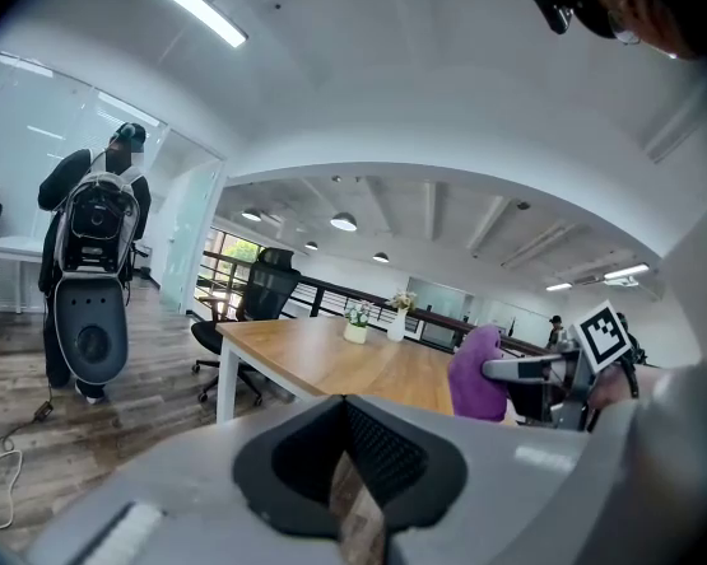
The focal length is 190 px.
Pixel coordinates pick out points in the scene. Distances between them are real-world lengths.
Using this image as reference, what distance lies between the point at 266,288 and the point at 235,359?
99.7 cm

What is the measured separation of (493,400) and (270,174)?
287.0 centimetres

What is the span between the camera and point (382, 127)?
65.77 inches

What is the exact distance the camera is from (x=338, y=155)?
1.777 meters

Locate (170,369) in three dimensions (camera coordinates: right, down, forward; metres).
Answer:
(-1.449, 0.678, 1.042)

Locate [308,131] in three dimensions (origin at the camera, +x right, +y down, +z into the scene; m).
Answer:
(-0.515, -1.893, 2.029)

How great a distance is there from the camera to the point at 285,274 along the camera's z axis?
4.929 feet

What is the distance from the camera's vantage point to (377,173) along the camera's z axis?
1.762 meters

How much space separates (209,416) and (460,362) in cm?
138.6

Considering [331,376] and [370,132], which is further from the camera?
[370,132]

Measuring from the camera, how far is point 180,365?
1147 mm

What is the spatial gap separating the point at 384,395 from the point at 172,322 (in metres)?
2.733

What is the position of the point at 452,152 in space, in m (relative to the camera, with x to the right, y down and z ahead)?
(0.851, -1.110, 1.391)

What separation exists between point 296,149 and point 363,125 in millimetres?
850

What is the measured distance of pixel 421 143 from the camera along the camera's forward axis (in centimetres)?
150.2

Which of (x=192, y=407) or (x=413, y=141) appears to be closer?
(x=192, y=407)

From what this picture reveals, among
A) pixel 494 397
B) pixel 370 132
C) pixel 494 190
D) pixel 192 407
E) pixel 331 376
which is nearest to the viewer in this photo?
pixel 494 397

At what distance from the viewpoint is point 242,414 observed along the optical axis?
0.979 m

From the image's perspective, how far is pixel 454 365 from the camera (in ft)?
0.815

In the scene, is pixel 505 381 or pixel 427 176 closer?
pixel 505 381

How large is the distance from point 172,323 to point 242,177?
7.412 feet

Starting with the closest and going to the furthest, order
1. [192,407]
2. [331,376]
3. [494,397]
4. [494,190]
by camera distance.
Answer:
[494,397] < [331,376] < [192,407] < [494,190]

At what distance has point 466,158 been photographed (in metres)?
1.340
